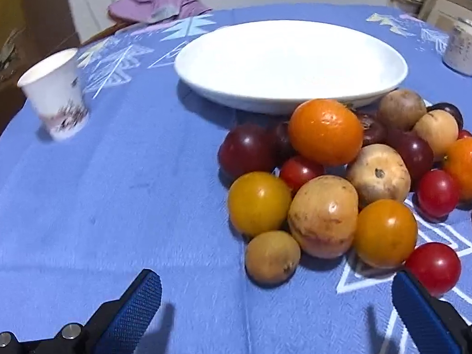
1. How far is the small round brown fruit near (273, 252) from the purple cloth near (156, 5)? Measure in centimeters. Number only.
113.8
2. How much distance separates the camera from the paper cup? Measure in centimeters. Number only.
19.4
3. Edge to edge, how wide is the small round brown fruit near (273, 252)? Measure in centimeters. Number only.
2.8
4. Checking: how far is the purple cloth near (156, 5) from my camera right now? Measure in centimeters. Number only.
84.3
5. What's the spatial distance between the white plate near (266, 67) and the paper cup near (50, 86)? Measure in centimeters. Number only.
24.5
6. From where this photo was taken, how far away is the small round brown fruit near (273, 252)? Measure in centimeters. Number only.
13.8
